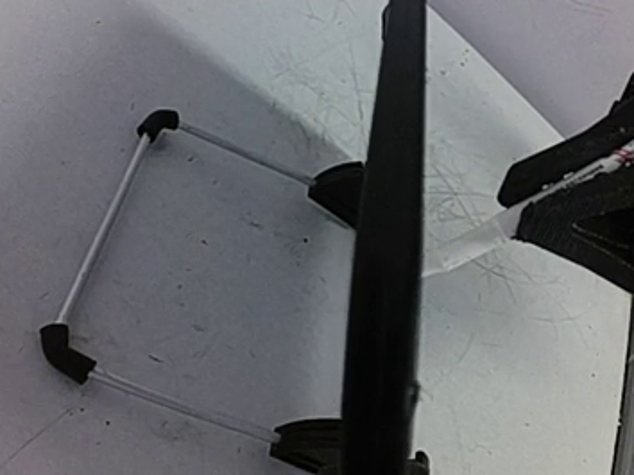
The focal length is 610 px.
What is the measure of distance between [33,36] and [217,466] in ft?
0.810

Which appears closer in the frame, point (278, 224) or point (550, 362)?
point (278, 224)

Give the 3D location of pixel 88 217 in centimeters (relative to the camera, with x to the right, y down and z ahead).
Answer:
(-10.5, -0.7, 26.9)

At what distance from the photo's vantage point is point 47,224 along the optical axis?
0.254 meters

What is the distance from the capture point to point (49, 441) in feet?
0.668

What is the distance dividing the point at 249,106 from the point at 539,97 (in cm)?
45.4

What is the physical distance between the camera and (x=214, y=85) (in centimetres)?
37.4

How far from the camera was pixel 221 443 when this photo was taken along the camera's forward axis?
0.243 meters

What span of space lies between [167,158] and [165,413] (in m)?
0.139

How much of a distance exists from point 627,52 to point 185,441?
0.645 m

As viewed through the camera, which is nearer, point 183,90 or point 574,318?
point 183,90

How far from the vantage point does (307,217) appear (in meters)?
0.350

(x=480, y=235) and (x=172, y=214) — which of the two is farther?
(x=172, y=214)

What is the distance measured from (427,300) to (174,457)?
189 mm

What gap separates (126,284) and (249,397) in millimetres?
73

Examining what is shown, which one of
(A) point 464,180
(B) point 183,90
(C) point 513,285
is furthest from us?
(A) point 464,180

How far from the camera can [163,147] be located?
321mm

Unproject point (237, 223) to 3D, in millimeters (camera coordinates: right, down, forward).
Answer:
(-42, -7, 320)

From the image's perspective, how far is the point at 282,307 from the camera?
0.303m

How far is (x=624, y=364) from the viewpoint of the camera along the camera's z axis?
0.445 meters

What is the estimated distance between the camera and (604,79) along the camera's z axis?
0.654 metres

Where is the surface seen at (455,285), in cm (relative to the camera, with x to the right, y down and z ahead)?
(8.9, 3.2, 38.5)

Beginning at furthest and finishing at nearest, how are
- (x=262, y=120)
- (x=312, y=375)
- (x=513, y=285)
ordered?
1. (x=513, y=285)
2. (x=262, y=120)
3. (x=312, y=375)
